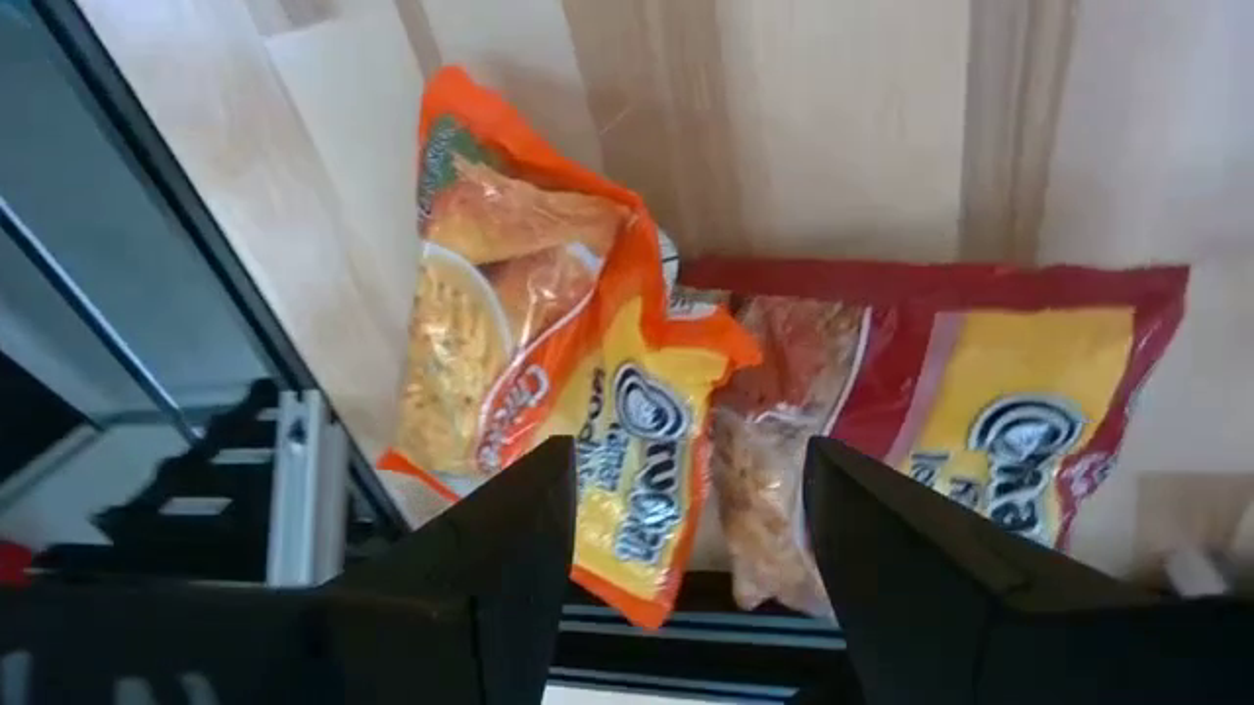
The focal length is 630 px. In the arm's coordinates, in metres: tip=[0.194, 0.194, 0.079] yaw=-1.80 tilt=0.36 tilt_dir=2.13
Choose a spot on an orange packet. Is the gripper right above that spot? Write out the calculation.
Orange packet: pixel (569, 392)
Where the gripper would land: (724, 357)
Error right in the picture ≈ -0.038 m
Error up in the picture ≈ -0.021 m
Picture right, in the arm's axes = (cos(yaw), sin(yaw)) = (cos(-1.80), sin(-1.80)) = (-0.227, -0.974)
Picture up, in the arm's axes = (-sin(yaw), cos(yaw)) = (0.974, -0.227)
Move = error right × picture right + error up × picture up = -0.038 × (-0.227, -0.974) + (-0.021) × (0.974, -0.227) = (-0.012, 0.042) m
New position = tip + move = (0.194, 0.194) + (-0.012, 0.042) = (0.182, 0.236) m
Distance to move = √((-0.012)² + 0.042²) = 0.044 m
Lined up (within 0.02 m)? 0.044 ≥ 0.02, so no
